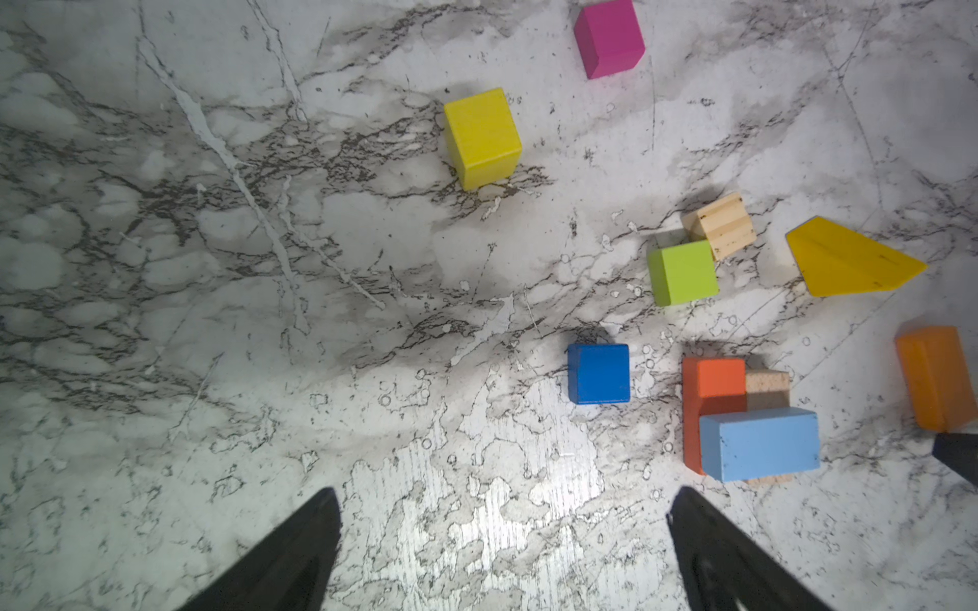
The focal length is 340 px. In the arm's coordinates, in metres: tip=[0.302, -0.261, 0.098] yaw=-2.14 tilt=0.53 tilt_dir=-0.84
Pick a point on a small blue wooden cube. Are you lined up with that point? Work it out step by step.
Small blue wooden cube: pixel (599, 373)
Where the gripper would land: (472, 421)
Error right in the picture ≈ 0.065 m
Error up in the picture ≈ 0.025 m
Picture right, in the arm's axes = (cos(yaw), sin(yaw)) = (cos(-2.14), sin(-2.14)) = (-0.539, -0.842)
Picture up, in the arm's axes = (-sin(yaw), cos(yaw)) = (0.842, -0.539)
Move = error right * picture right + error up * picture up = 0.065 * (-0.539, -0.842) + 0.025 * (0.842, -0.539) = (-0.014, -0.068) m
Goal = tip + move = (0.302, -0.261) + (-0.014, -0.068) = (0.288, -0.329) m
Length of the move = sqrt((-0.014)^2 + (-0.068)^2) = 0.069 m
Lined up (within 0.02 m)? 0.069 >= 0.02, so no
